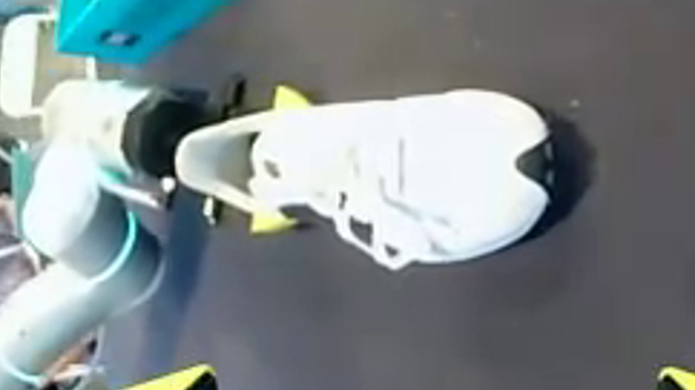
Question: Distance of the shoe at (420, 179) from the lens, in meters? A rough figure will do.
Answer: Approximately 0.34 m.

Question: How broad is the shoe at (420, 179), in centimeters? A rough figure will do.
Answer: Approximately 9 cm.

